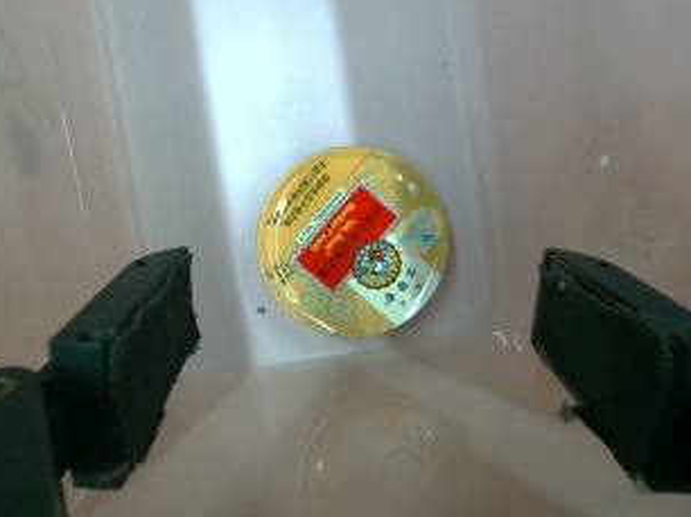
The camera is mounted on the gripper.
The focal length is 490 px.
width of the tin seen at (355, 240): 6.8 cm
